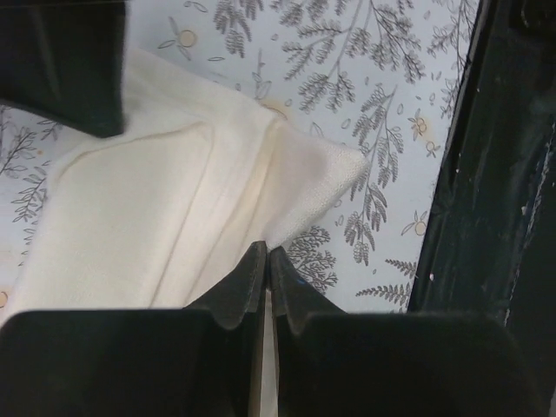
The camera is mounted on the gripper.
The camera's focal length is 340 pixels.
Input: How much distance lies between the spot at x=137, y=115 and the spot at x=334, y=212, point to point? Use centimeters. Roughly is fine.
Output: 12 centimeters
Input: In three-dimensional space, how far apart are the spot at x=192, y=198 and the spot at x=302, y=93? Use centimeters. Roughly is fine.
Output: 9 centimeters
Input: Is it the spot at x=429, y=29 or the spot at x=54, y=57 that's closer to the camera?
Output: the spot at x=54, y=57
